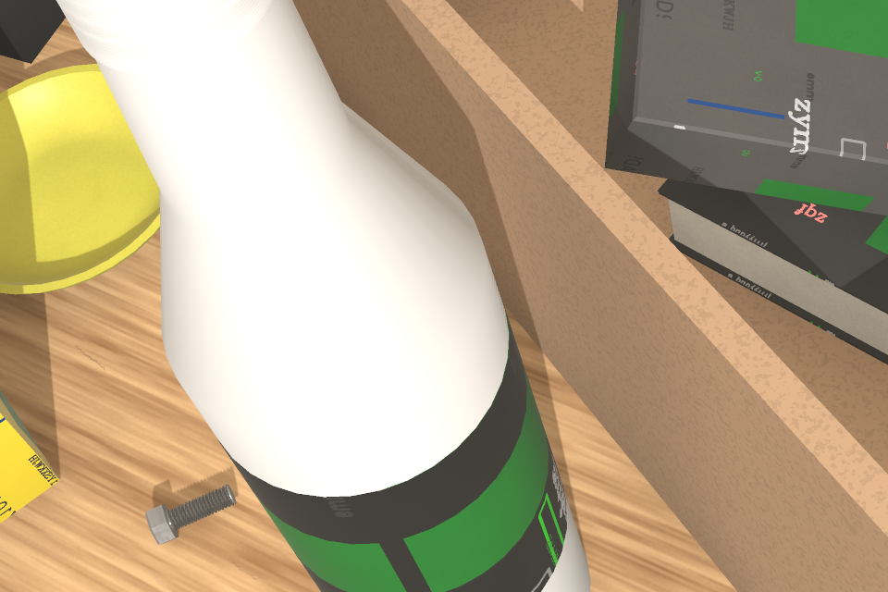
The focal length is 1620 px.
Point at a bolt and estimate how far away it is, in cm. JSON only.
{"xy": [187, 513], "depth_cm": 42.4}
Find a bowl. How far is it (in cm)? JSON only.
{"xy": [68, 182], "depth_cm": 50.0}
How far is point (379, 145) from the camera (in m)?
0.265
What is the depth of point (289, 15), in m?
0.231
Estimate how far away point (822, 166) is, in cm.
37.9
